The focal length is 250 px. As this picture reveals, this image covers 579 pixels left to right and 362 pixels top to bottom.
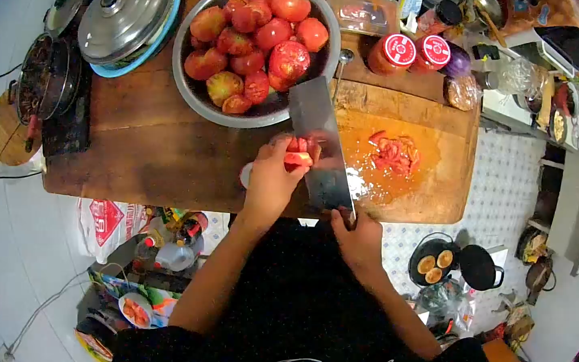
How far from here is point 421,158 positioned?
0.532 meters

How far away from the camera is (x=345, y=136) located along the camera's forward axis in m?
0.533

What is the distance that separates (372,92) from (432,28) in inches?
9.39

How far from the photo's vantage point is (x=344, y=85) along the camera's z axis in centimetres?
50.6

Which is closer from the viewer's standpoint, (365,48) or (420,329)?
(420,329)

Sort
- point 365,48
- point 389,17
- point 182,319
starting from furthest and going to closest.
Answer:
1. point 365,48
2. point 389,17
3. point 182,319

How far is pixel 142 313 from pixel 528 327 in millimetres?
3132

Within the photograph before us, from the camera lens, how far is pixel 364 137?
529mm

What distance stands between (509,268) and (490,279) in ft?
2.648

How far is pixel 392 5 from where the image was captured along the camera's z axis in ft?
1.398

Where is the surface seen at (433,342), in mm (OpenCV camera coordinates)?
(225, 262, 287)

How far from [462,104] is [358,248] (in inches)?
18.48

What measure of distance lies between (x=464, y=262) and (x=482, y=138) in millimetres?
798

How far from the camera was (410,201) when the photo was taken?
55.0 cm

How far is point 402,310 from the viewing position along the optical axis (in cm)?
31.5

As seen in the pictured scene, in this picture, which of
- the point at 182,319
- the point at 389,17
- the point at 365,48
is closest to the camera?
the point at 182,319

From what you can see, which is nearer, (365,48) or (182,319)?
(182,319)

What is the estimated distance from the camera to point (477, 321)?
58.32 inches

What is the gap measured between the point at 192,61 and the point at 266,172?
11.63 inches

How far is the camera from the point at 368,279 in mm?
342

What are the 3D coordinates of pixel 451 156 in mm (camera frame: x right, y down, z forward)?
(408, -68, 529)

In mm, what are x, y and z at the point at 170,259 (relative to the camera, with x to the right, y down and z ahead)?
(-607, 382, 1100)
